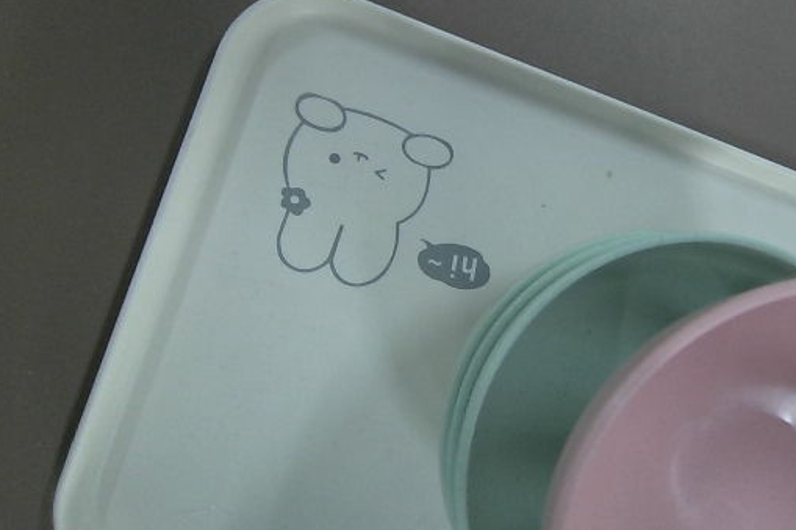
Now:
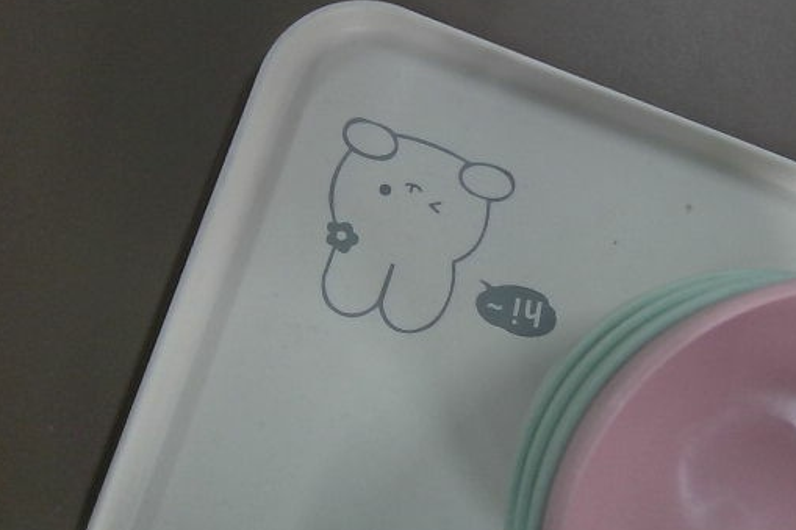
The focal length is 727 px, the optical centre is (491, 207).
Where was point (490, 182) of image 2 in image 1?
[430, 151]
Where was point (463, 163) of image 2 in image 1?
[406, 134]
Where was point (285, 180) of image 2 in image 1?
[243, 149]
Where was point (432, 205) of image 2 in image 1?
[378, 172]
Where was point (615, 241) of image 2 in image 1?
[543, 205]
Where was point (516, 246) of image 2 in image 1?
[454, 209]
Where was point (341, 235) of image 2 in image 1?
[295, 199]
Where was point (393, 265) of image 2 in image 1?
[342, 225]
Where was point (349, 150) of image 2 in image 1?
[301, 123]
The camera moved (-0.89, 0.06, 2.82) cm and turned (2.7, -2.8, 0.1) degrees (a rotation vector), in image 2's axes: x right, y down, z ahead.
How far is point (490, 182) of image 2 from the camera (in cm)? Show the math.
Same point in image 1: (430, 151)
Lens distortion: small
Without the rotation = (430, 151) rotated by (-2.7, 2.8, -0.1) degrees = (466, 186)
Disparity in x = 466 - 490 = -24 px
Pixels from centre = 466 - 491 = -25 px
Depth = (focal length * move right - pixels from centre * move ahead) / disparity = (727 * (-0.89) - (-25) * 2.82) / (-24) = (-647.03 - (-70.5)) / (-24) = -576.53 / (-24) = 24.0 cm
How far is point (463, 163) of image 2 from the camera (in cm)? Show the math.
Same point in image 1: (406, 134)
Lens distortion: small
Without the rotation = (406, 134) rotated by (-2.7, 2.8, -0.1) degrees = (442, 169)
Disparity in x = 442 - 463 = -21 px
Pixels from centre = 442 - 491 = -49 px
Depth = (focal length * move right - pixels from centre * move ahead) / disparity = (727 * (-0.89) - (-49) * 2.82) / (-21) = (-647.03 - (-138.18)) / (-21) = -508.85 / (-21) = 24.2 cm
